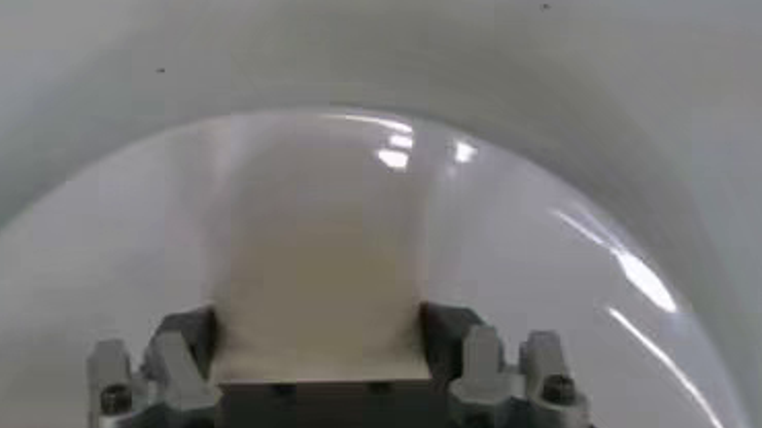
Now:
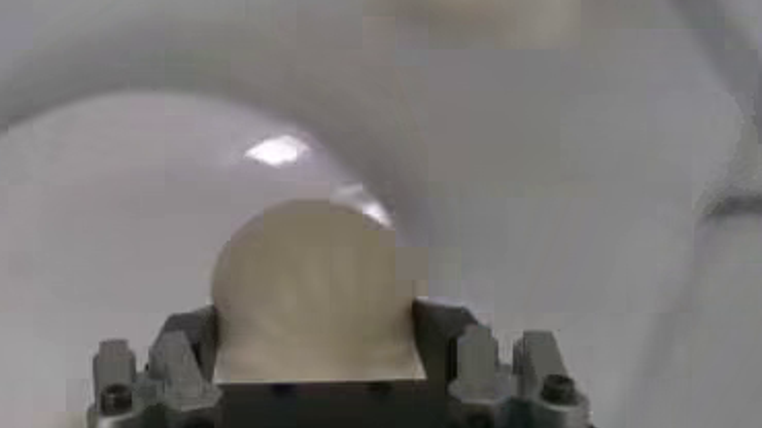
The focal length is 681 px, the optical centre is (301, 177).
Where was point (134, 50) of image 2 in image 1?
[119, 87]
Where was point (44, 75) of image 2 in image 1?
[1, 170]
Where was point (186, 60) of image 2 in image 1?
[198, 74]
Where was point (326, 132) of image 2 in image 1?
[447, 106]
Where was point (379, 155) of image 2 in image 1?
[543, 111]
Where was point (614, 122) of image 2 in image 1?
out of view
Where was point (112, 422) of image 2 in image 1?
on the gripper
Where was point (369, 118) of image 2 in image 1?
[505, 60]
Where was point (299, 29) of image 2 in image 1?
out of view
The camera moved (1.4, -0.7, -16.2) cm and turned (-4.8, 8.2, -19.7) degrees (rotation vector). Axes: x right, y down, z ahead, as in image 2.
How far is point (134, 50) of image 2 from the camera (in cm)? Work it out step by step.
Match in image 1: (119, 87)
Lens distortion: small
Corrected for the turn = (119, 87) rotated by (4.8, -8.2, 19.7) degrees = (62, -54)
Parallax in y = -54 − 50 = -104 px
Pixels from centre = -54 − 177 = -231 px
Depth = (focal length × move down − pixels from centre × move ahead) ÷ parallax = (681 × (-0.7) − (-231) × (-16.2)) ÷ (-104) = (-476.7 − 3742.2) ÷ (-104) = -4218.9 ÷ (-104) = 40.6 cm
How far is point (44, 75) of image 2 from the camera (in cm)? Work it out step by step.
Match in image 1: (1, 170)
Lens distortion: small
Corrected for the turn = (1, 170) rotated by (4.8, -8.2, 19.7) degrees = (-94, -17)
Parallax in x = -94 − 44 = -138 px
Pixels from centre = -94 − 301 = -395 px
Depth = (focal length × move right − pixels from centre × move ahead) ÷ parallax = (681 × 1.4 − (-395) × (-16.2)) ÷ (-138) = (953.4 − 6399) ÷ (-138) = -5445.6 ÷ (-138) = 39.5 cm
